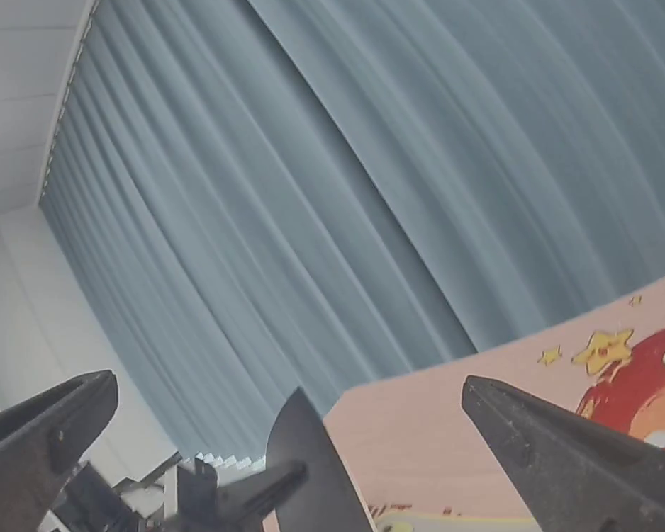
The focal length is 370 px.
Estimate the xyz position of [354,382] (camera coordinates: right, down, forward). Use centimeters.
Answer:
(9.7, 49.4, 155.7)

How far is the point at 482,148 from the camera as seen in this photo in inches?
39.02

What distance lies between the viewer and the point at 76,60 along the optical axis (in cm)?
179.9

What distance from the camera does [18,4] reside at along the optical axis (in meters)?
1.189

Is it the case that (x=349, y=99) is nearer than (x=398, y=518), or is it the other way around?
(x=398, y=518)

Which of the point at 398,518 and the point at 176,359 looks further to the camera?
the point at 176,359

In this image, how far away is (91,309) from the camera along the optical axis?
10.230ft

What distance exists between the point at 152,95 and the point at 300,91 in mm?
884

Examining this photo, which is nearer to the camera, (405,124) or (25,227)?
(405,124)

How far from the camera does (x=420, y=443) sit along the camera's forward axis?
0.506m

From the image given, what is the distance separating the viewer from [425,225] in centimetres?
108.3

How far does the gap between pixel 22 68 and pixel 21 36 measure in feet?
0.860

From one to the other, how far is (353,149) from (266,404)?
150.5 cm

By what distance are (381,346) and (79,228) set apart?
2617mm

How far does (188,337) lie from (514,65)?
84.96 inches

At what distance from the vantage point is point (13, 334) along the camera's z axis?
269.4 cm

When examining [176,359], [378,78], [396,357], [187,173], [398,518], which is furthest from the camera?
[176,359]

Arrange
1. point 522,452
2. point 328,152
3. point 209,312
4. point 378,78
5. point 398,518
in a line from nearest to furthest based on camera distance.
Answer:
point 522,452, point 398,518, point 378,78, point 328,152, point 209,312

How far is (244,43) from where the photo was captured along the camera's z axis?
3.790ft

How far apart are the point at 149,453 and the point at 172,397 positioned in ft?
2.868

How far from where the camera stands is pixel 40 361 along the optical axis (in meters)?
2.800

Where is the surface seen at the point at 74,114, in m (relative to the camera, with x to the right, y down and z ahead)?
(-1.796, -1.006, 2.042)

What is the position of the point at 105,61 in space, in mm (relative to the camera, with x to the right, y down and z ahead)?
(-1295, -1136, 1650)
